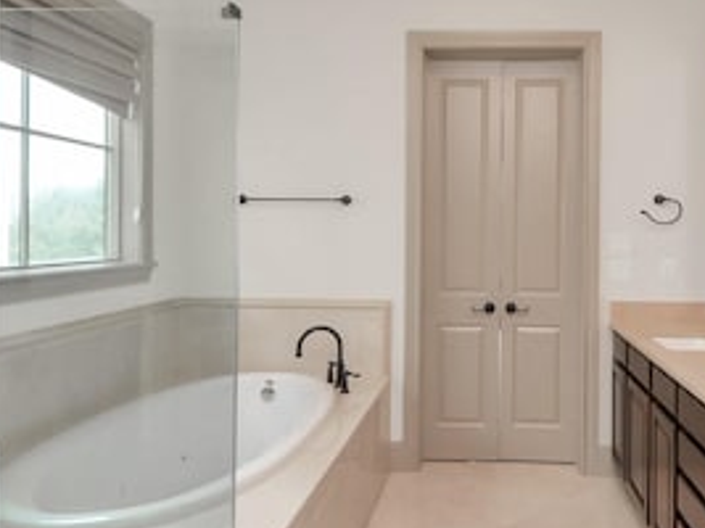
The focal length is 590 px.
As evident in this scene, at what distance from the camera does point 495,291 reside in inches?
129

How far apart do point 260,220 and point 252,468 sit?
62.7 inches

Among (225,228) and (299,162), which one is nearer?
(225,228)

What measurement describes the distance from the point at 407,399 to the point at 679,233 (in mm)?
1716

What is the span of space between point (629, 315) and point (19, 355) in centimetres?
256

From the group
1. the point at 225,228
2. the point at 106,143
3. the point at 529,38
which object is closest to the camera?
the point at 106,143

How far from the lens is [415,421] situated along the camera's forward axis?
3252 mm

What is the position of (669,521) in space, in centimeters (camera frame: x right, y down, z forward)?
(118, 94, 202)

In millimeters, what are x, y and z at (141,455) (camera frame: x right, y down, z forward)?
(-601, 573, 2042)

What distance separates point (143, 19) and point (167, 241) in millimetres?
744

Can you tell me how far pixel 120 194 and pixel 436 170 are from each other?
1756 mm

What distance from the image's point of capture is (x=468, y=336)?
10.9 feet

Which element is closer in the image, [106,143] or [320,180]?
[106,143]

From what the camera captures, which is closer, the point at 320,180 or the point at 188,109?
the point at 188,109

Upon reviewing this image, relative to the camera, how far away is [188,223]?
7.38ft

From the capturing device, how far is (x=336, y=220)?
3.29 meters

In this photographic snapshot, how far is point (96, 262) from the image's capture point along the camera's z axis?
203cm

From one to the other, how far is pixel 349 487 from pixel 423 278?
1.25m

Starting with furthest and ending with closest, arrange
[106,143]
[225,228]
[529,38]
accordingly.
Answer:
1. [529,38]
2. [225,228]
3. [106,143]

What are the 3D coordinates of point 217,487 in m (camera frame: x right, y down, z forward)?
(-0.34, 0.63, 1.86)

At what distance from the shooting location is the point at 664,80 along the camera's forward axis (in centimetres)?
278

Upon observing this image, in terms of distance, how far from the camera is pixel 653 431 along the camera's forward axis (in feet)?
7.27

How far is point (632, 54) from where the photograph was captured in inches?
111
